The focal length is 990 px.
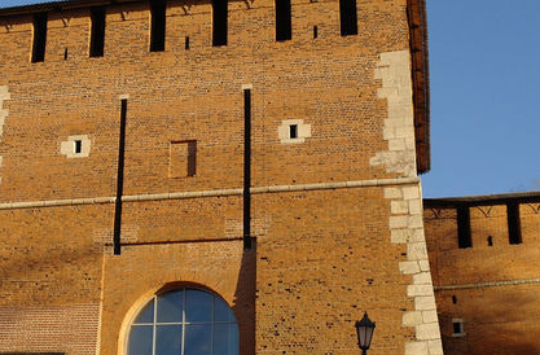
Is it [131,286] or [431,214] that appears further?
[431,214]

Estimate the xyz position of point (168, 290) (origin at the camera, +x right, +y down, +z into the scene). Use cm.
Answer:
(-182, 204, 1779)

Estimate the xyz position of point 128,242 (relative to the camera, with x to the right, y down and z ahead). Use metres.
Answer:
(-2.57, 1.19, 17.88)

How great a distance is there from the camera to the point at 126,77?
1940 cm

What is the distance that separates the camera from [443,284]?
22863mm

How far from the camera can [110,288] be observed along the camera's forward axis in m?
17.6

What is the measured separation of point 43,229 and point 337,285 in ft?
18.3

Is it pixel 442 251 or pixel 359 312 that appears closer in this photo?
pixel 359 312

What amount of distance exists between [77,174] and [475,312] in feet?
31.4

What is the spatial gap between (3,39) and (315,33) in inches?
255

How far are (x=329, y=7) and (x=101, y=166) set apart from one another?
5403 millimetres

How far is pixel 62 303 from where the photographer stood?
1745cm

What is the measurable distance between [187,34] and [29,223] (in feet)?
16.0

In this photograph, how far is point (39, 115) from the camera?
19248 millimetres

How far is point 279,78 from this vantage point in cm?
1887

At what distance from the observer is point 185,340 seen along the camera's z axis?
17.5 m

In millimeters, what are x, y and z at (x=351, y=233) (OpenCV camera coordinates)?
(1401, 973, 17217)

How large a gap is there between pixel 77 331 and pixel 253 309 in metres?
3.11

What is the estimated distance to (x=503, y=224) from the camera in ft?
74.8

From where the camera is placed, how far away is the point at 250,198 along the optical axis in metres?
17.9

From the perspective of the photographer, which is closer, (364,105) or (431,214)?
(364,105)
